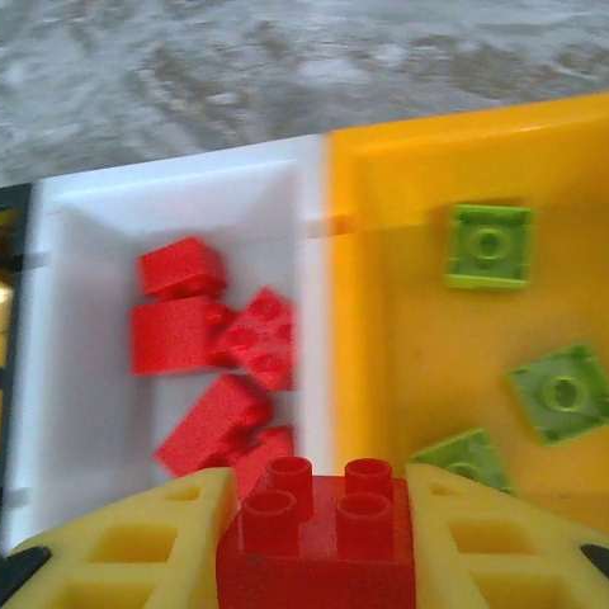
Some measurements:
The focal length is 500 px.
Can you estimate how wide the lime green lego at (491, 240) actually is?
a: 31 mm
b: 15 mm

a: 31 mm

Teleop here, how wide is the green brick at (565, 393) so I can set the jaws?
a: 15 mm
b: 32 mm
c: 68 mm
d: 148 mm

b: 32 mm

I'd like the distance from the camera to the green brick at (565, 393).
a: 98 mm
b: 27 mm
c: 51 mm
d: 187 mm

d: 187 mm

